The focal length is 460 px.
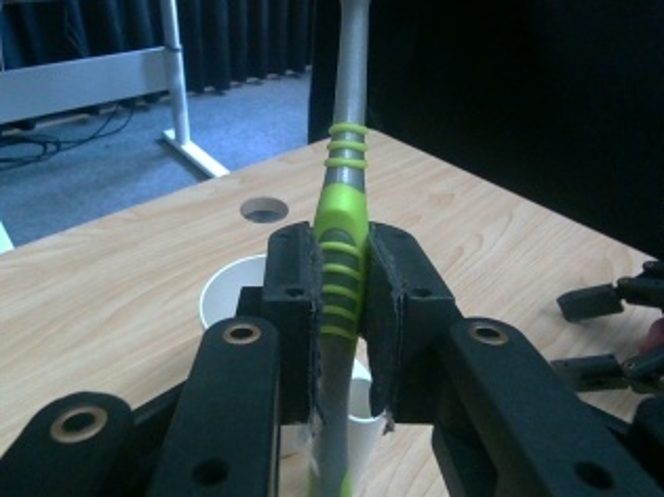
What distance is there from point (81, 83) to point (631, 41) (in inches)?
54.51

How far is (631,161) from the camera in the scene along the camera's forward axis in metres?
0.939

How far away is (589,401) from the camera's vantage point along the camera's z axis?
32.9 centimetres

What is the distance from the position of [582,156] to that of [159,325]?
958 mm

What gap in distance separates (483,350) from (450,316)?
0.41 inches

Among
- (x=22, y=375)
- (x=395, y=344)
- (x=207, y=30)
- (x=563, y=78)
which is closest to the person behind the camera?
(x=395, y=344)

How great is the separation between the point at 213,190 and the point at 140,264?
0.133 m

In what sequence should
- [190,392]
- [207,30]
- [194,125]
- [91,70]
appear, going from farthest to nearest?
[207,30]
[194,125]
[91,70]
[190,392]

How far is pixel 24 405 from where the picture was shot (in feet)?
0.891

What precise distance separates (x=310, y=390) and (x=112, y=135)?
1926mm

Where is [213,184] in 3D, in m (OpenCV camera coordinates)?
(-0.130, -0.071, 0.495)

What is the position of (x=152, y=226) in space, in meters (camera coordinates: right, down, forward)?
(-0.172, -0.021, 0.426)

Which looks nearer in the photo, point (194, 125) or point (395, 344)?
point (395, 344)

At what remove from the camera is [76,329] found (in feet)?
1.055

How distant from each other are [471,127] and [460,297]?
0.842 meters

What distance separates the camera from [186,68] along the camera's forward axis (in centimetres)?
198.1

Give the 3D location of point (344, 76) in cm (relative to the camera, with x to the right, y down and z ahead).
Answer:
(0.3, -4.5, 11.9)

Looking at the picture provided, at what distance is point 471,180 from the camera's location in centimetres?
56.4

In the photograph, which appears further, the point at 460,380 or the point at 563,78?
the point at 563,78

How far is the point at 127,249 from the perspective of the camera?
395mm

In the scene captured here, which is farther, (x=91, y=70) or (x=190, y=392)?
(x=91, y=70)

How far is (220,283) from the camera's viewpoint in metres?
0.244

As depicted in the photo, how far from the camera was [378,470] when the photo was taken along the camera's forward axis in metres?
0.269
